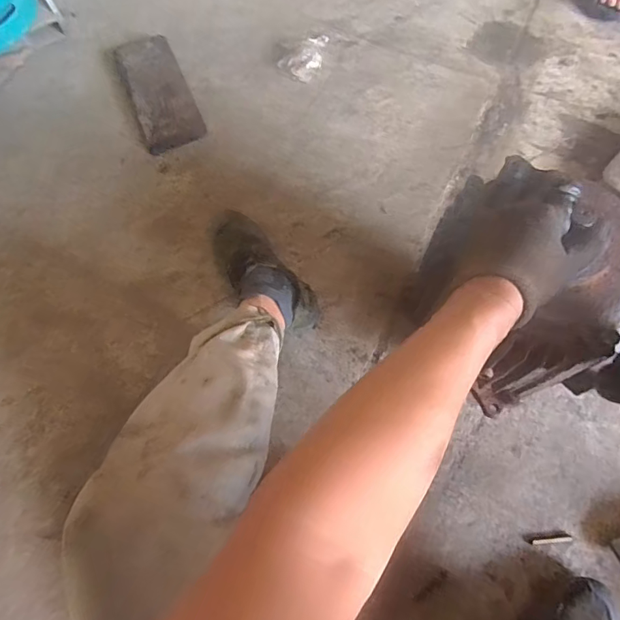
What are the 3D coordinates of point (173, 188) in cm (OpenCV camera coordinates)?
(-26.1, -23.4, 86.5)

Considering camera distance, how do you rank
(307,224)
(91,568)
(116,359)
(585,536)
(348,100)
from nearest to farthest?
(91,568) < (585,536) < (116,359) < (307,224) < (348,100)

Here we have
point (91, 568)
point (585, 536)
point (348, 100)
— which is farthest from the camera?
point (348, 100)

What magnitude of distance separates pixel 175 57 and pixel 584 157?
85.0 centimetres

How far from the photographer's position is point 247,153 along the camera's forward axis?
34.61 inches

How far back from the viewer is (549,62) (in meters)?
0.941

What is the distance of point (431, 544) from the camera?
0.634m

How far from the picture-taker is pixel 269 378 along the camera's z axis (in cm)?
56.3

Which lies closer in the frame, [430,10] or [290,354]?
[290,354]

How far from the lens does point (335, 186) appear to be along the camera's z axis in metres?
0.854

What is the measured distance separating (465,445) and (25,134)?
106.1 cm

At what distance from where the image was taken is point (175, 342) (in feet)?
2.492

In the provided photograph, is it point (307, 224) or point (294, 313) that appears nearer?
point (294, 313)

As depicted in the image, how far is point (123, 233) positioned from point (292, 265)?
32.8 centimetres

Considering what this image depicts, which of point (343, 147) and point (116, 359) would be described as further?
point (343, 147)

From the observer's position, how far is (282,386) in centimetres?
72.2

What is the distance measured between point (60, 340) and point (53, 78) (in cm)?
65.5

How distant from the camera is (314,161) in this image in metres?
0.874

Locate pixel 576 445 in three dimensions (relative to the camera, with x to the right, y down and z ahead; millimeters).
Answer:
(392, 199, 663)

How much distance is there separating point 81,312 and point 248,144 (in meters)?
0.443

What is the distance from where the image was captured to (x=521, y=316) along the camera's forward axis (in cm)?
37.1

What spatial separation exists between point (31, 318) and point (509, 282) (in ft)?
2.506

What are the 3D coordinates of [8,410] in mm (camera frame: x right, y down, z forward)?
(-483, 162, 724)
